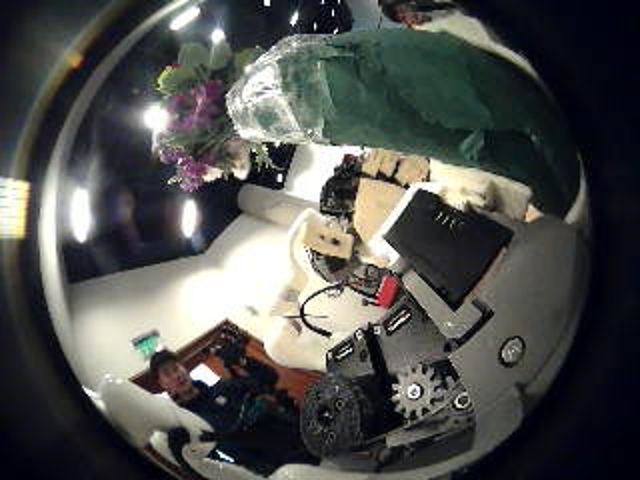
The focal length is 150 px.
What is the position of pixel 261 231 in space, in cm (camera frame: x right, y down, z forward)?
(-115.4, -11.8, 309.2)

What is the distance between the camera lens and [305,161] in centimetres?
413.4

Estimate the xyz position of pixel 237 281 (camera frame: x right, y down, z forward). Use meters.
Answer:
(-1.304, 0.737, 2.287)

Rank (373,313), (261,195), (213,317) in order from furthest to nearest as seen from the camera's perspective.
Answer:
(261,195)
(373,313)
(213,317)

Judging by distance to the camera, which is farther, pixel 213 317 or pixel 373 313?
pixel 373 313

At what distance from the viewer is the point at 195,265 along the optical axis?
232.0 cm

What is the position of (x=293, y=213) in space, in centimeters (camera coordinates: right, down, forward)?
(-41.6, -43.4, 274.8)

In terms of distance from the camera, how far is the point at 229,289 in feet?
6.919

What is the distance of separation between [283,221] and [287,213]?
173mm

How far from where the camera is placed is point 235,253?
107.53 inches

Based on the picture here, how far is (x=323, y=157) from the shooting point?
3.990m

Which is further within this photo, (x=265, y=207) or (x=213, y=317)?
(x=265, y=207)

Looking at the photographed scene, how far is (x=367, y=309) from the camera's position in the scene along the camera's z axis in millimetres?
2026

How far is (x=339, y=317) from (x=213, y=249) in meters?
2.767

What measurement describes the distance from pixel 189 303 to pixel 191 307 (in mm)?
81

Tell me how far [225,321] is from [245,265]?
3.607 feet

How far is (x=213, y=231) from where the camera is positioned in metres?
2.992

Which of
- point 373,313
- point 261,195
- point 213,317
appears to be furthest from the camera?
point 261,195

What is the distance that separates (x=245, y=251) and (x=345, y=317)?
210.8 cm

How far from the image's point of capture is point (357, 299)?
212.3 cm

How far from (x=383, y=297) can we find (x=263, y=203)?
2.677 meters

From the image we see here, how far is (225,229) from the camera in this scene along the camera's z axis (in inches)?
128.70
